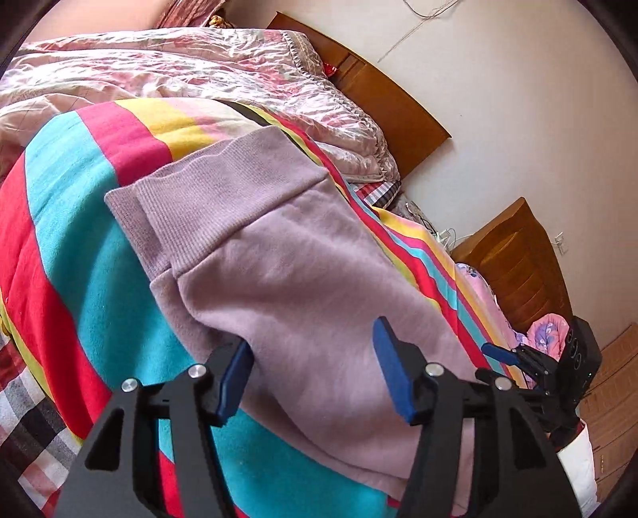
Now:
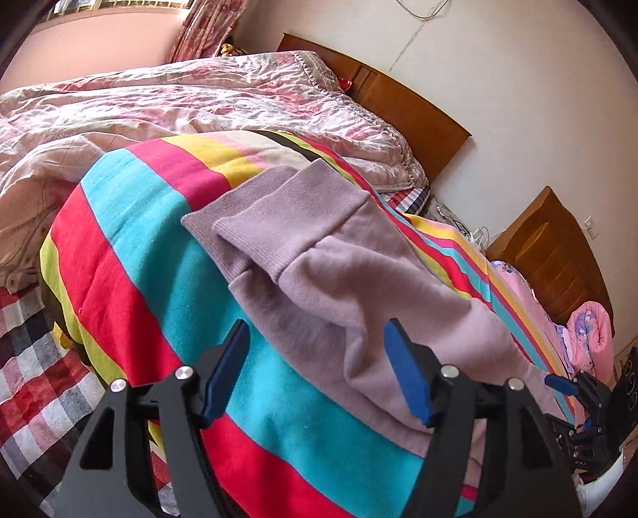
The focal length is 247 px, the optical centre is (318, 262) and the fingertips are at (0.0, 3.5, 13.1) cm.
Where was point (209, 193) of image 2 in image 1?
[144, 165]
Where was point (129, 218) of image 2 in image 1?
[54, 193]
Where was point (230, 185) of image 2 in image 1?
[172, 157]
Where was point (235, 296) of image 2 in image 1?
[156, 298]
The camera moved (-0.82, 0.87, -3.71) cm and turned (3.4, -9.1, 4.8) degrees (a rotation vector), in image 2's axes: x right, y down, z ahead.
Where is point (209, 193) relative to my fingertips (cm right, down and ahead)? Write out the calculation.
Match in image 1: (144, 165)
Lens distortion: too large to triangulate
Estimated depth: about 17.2 cm
Right of the camera: about -8.4 cm
Down from the camera: about -5.3 cm
From the fingertips = (right, down, depth) - fingertips = (-8.4, -5.3, 17.2) - (0.0, 3.5, 13.1) = (-8.4, -8.8, 4.1) cm
Between the fingers? no
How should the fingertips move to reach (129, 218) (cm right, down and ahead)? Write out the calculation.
Match in image 1: (54, 193)
Lens distortion: too large to triangulate
Estimated depth: about 13.9 cm
Right of the camera: about -13.8 cm
Down from the camera: about -3.2 cm
From the fingertips = (right, down, depth) - fingertips = (-13.8, -3.2, 13.9) - (0.0, 3.5, 13.1) = (-13.8, -6.7, 0.8) cm
Between the fingers? no
